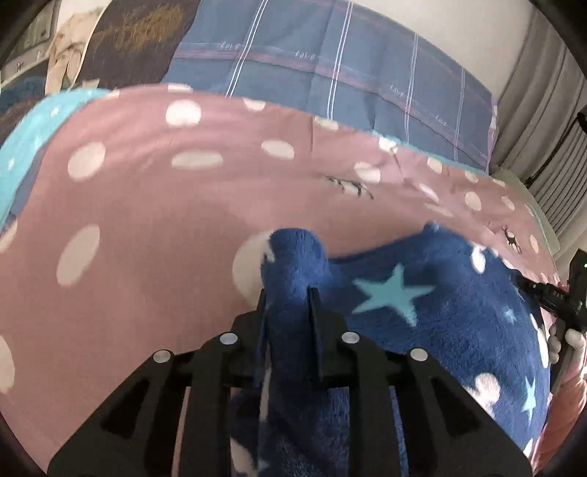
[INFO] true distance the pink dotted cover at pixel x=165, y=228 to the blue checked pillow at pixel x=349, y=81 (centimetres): 73.3
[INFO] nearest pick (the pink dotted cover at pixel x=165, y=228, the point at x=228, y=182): pink dotted cover at pixel x=165, y=228
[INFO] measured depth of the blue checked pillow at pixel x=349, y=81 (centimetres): 59.8
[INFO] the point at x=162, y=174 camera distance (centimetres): 22.3
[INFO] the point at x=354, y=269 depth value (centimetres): 16.7
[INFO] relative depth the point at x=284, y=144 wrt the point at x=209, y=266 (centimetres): 27.2
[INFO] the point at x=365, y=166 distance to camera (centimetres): 47.3
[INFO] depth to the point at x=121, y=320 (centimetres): 11.6
